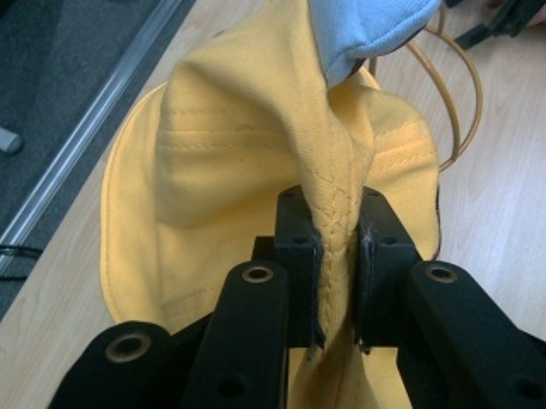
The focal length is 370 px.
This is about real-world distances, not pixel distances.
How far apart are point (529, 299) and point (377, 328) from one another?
39.7 centimetres

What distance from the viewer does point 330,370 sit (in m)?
0.091

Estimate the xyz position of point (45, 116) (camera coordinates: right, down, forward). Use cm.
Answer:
(-81.1, -31.4, 136.2)

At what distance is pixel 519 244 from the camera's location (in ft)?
1.308

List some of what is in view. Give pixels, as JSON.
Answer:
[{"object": "yellow hat fabric", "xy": [273, 154]}]

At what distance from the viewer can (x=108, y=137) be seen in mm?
1293

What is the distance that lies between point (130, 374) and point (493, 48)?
58.3cm

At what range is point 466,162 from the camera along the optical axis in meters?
0.438

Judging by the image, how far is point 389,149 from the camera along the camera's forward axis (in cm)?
13.6

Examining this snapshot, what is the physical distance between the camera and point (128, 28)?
1436 mm

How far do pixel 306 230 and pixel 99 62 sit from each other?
156.3 cm

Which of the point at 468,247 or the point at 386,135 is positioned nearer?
the point at 386,135

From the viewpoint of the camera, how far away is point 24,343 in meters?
0.460

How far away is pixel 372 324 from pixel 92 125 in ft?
4.681

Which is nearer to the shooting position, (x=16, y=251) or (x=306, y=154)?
(x=306, y=154)

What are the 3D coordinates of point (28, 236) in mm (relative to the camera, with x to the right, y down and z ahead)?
(-778, 101, 1217)

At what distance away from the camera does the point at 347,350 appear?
0.090m

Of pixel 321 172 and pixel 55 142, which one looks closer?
pixel 321 172
